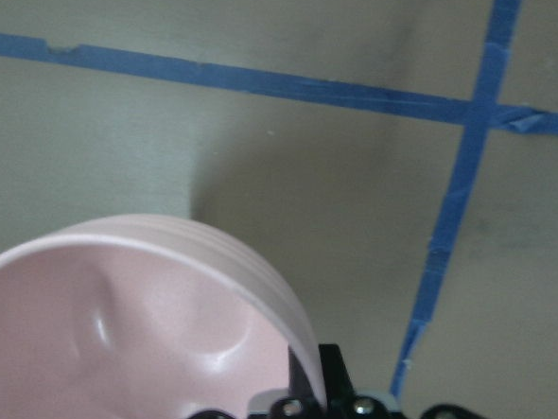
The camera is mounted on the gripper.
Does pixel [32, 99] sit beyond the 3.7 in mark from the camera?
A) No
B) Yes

B

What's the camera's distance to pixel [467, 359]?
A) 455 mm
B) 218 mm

B

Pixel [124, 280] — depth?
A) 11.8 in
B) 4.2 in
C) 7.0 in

C

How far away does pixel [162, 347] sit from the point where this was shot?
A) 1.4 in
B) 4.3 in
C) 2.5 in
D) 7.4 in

D

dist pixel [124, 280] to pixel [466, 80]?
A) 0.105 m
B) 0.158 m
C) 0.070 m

B

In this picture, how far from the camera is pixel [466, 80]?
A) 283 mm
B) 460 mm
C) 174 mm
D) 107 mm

C

